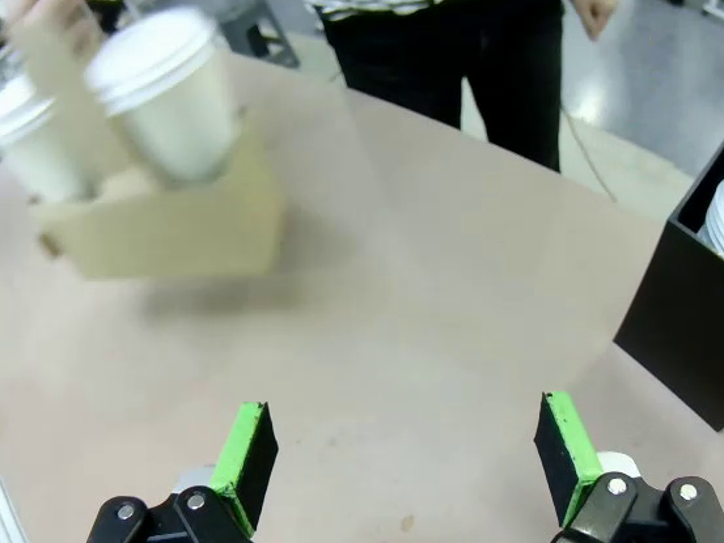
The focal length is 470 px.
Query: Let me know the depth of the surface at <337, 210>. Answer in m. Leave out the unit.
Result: 0.440
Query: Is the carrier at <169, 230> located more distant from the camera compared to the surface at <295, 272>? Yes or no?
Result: No.
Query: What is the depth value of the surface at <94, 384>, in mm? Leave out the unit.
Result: 398
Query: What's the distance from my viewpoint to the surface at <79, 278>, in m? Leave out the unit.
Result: 0.484
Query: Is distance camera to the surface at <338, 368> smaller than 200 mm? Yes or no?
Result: No.
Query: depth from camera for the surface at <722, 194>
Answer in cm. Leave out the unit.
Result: 20.3
